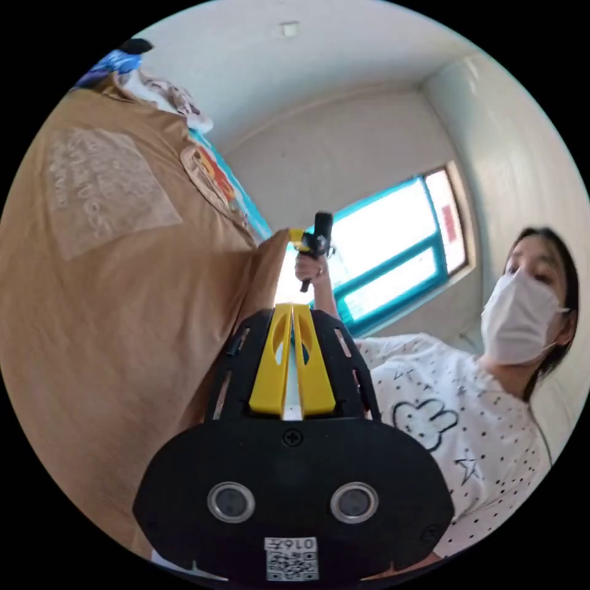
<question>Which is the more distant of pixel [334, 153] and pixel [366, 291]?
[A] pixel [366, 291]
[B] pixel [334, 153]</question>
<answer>[A]</answer>
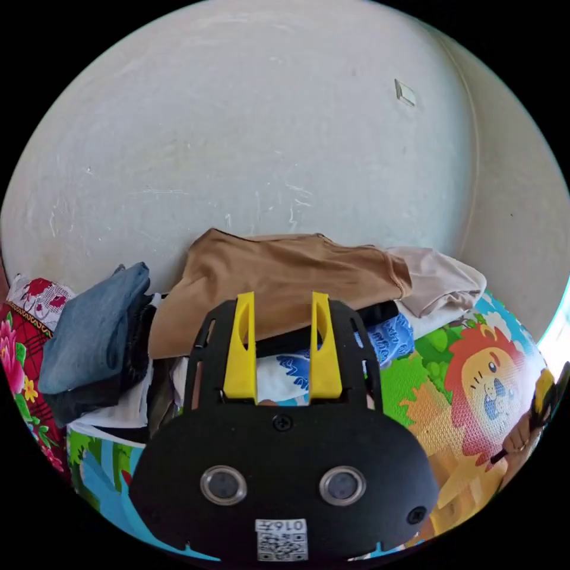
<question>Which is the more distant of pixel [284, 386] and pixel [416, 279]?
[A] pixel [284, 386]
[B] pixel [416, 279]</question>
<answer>[B]</answer>
